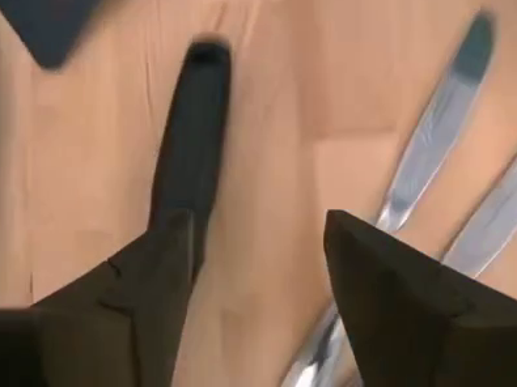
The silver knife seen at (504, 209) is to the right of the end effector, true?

yes

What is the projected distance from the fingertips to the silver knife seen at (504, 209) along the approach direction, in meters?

0.083 meters

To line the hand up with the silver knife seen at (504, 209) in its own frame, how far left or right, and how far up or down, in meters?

right: 0.122 meters; down: 0.040 meters

